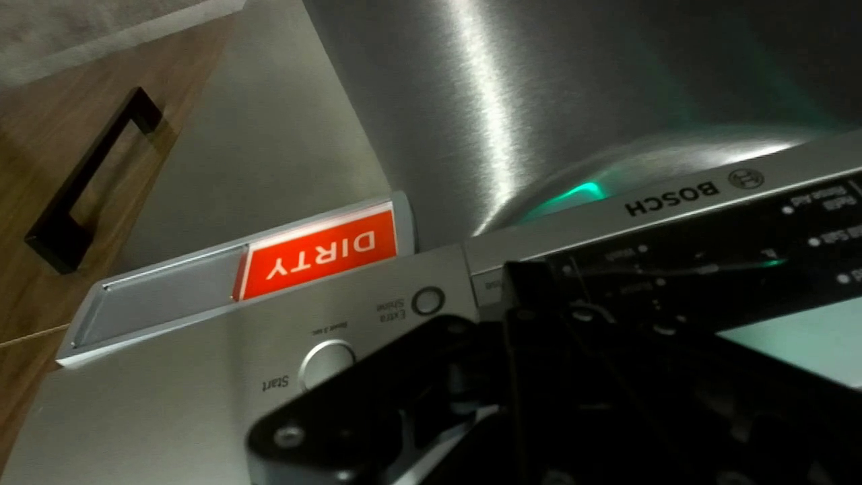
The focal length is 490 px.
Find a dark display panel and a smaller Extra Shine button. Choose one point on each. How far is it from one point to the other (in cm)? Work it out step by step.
Dark display panel: at (734, 263), depth: about 16.9 cm
Smaller Extra Shine button: at (427, 301), depth: about 19.0 cm
Offset in the image plane: about 10.6 cm
Depth offset = 19.0 - 16.9 = 2.1 cm
Distance = sqrt(offset in the image plane^2 + depth offset^2) = sqrt(10.6^2 + 2.1^2) = 10.8 cm
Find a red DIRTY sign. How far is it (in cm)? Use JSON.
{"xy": [320, 254], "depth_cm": 23.7}
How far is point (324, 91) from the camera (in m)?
0.38
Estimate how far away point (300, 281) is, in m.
0.23
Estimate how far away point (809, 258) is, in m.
0.17
